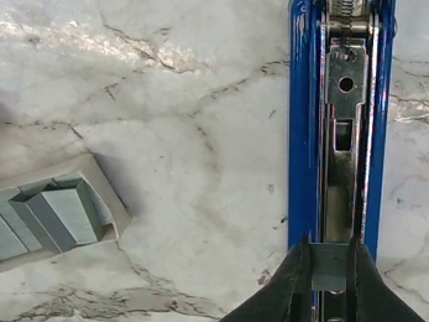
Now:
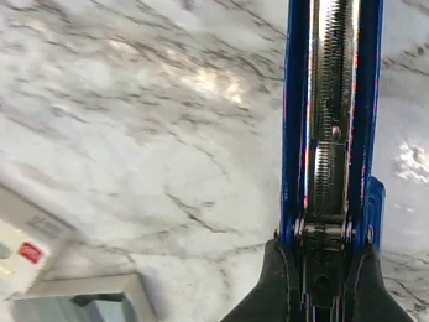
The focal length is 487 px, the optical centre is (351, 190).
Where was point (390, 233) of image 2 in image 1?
[406, 33]
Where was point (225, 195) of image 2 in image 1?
[183, 12]
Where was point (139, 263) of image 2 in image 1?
[90, 138]
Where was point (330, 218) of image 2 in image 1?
moved
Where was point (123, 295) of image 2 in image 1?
[77, 180]
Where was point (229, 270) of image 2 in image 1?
[208, 126]
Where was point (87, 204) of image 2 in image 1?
[1, 62]
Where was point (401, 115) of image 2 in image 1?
out of view
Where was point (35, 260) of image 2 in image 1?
out of view
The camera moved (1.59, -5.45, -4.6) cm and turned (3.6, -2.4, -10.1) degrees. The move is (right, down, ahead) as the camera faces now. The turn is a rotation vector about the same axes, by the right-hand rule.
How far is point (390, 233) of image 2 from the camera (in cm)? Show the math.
Same point in image 1: (406, 33)
Lens distortion: small
With the camera's turn undone = (406, 33) rotated by (-3.6, 2.4, 10.1) degrees = (449, 79)
Parallax in y = 79 - 233 = -154 px
Pixels from centre = 79 - 190 = -111 px
Depth = (focal length * move down - pixels from centre * move ahead) / parallax = (487 * (-5.45) - (-111) * (-4.6)) / (-154) = (-2654.15 - 510.6) / (-154) = -3164.75 / (-154) = 20.6 cm
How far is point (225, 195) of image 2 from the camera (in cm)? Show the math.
Same point in image 1: (183, 12)
Lens distortion: small
With the camera's turn undone = (183, 12) rotated by (-3.6, 2.4, 10.1) degrees = (239, 24)
Parallax in y = 24 - 195 = -171 px
Pixels from centre = 24 - 190 = -166 px
Depth = (focal length * move down - pixels from centre * move ahead) / parallax = (487 * (-5.45) - (-166) * (-4.6)) / (-171) = (-2654.15 - 763.6) / (-171) = -3417.75 / (-171) = 20.0 cm
